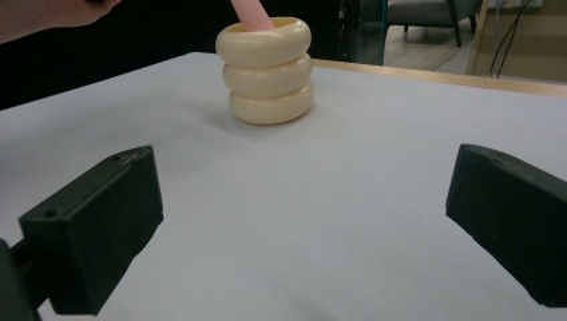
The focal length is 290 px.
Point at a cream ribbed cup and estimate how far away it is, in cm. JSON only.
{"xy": [268, 67], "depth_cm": 29.3}
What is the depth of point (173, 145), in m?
0.315
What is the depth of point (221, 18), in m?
1.039
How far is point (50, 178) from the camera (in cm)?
28.6
